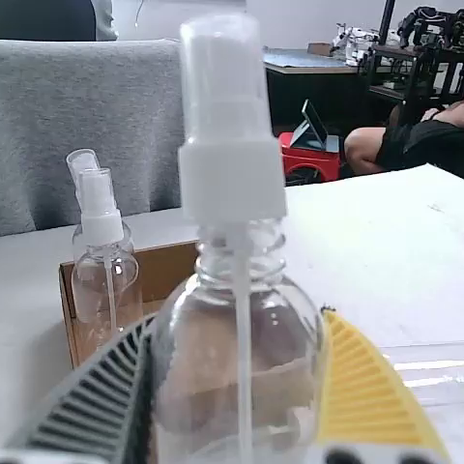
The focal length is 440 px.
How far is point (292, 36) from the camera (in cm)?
285.1
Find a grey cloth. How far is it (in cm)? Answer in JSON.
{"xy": [2, 110], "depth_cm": 41.3}
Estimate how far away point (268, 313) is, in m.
0.097
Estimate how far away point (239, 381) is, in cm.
9.7
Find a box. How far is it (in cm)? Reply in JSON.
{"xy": [165, 266], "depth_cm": 38.0}
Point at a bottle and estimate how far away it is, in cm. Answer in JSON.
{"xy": [238, 353], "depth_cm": 9.6}
